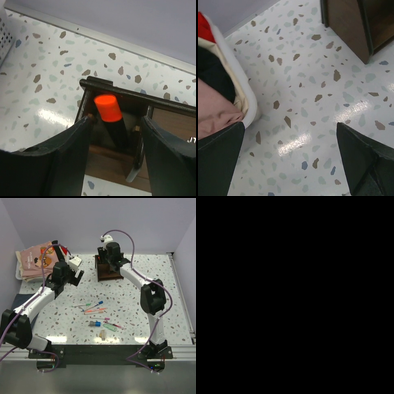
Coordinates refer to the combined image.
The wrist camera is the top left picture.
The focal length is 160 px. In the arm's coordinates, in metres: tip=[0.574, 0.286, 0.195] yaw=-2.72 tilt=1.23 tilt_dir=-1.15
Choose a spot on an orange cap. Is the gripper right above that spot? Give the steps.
Orange cap: at (108, 108)
Going straight down, the gripper lands at: (115, 130)
Error right in the picture ~ -0.008 m
Error up in the picture ~ 0.020 m
Picture right, in the arm's axes = (cos(yaw), sin(yaw)) = (cos(-2.72), sin(-2.72)) = (-0.912, -0.409)
Picture up, in the arm's axes = (-sin(yaw), cos(yaw)) = (0.409, -0.912)
Move = error right * picture right + error up * picture up = -0.008 * (-0.912, -0.409) + 0.020 * (0.409, -0.912) = (0.015, -0.015) m
Goal = tip + move = (0.574, 0.286) + (0.015, -0.015) = (0.589, 0.271) m
Length of the move = sqrt(0.015**2 + (-0.015)**2) = 0.021 m
Lined up (within 0.02 m)? 0.021 >= 0.02, so no
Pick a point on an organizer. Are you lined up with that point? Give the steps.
Organizer: at (187, 133)
Going straight down, the gripper lands at: (115, 130)
Error right in the picture ~ 0.084 m
Error up in the picture ~ -0.007 m
Picture right, in the arm's axes = (cos(yaw), sin(yaw)) = (cos(-2.72), sin(-2.72)) = (-0.912, -0.409)
Picture up, in the arm's axes = (-sin(yaw), cos(yaw)) = (0.409, -0.912)
Move = error right * picture right + error up * picture up = 0.084 * (-0.912, -0.409) + (-0.007) * (0.409, -0.912) = (-0.079, -0.028) m
Goal = tip + move = (0.574, 0.286) + (-0.079, -0.028) = (0.495, 0.258) m
Length of the move = sqrt((-0.079)**2 + (-0.028)**2) = 0.084 m
Lined up (within 0.02 m)? 0.084 >= 0.02, so no
